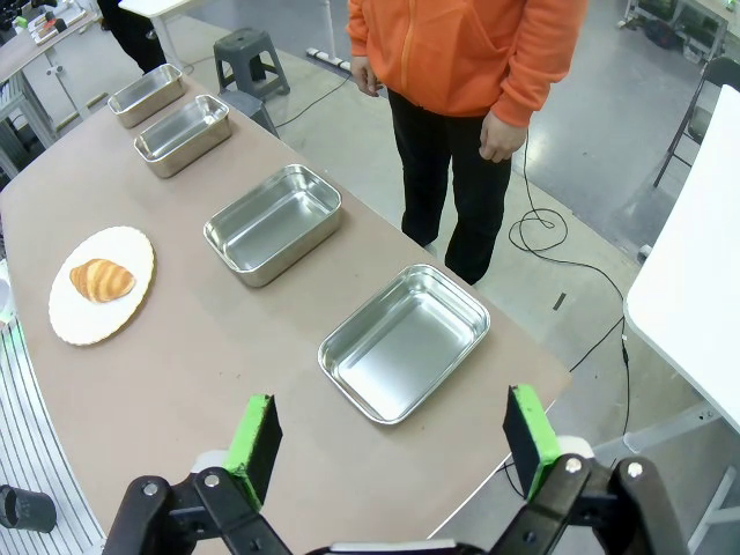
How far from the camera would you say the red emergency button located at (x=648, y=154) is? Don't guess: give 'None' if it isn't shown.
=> None
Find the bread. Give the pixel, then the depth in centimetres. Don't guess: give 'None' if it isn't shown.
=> (x=102, y=279), 55.6 centimetres
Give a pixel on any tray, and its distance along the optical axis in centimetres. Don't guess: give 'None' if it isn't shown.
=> (x=405, y=342), 51.9 centimetres
